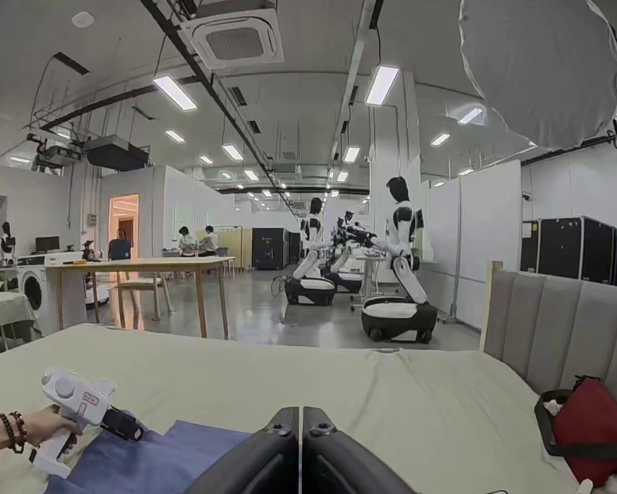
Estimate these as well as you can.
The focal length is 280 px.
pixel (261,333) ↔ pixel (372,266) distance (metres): 2.3
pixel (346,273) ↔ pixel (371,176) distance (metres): 2.6
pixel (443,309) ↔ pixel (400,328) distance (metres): 1.4
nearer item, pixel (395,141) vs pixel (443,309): pixel (443,309)
